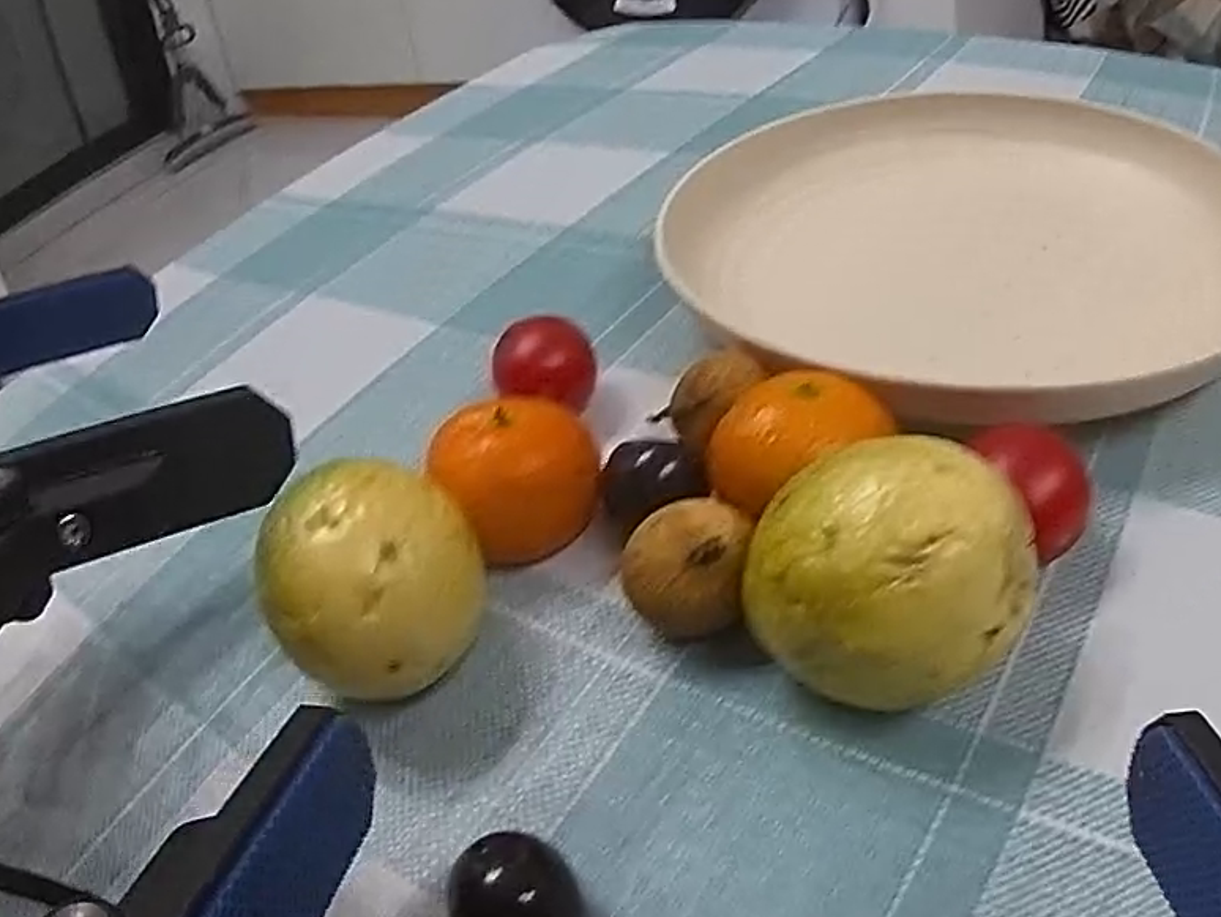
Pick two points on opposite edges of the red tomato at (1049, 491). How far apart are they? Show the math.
Real size ≈ 2.7 cm
Endpoints: (1009, 425), (1078, 538)
Size in pixels = √((1078 − 1009)² + (538 − 425)²) = 132 px
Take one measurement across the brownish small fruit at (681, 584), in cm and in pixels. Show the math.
Real size ≈ 2.7 cm
Endpoints: (673, 637), (694, 499)
Size in pixels = √((694 − 673)² + (637 − 499)²) = 140 px
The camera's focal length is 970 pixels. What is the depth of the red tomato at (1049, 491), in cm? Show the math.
Distance from the camera = focal length × real size / size in pixels = 970 × 2.7 / 132 = 19.8 cm
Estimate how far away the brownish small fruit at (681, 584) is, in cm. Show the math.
Distance from the camera = focal length × real size / size in pixels = 970 × 2.7 / 140 = 18.7 cm
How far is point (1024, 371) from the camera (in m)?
0.249
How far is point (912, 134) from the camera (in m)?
0.354
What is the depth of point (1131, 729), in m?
0.167
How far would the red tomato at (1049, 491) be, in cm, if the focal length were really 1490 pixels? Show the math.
Distance from the camera = focal length × real size / size in pixels = 1490 × 2.7 / 132 = 30.5 cm
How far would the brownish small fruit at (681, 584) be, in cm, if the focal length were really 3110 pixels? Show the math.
Distance from the camera = focal length × real size / size in pixels = 3110 × 2.7 / 140 = 60.0 cm
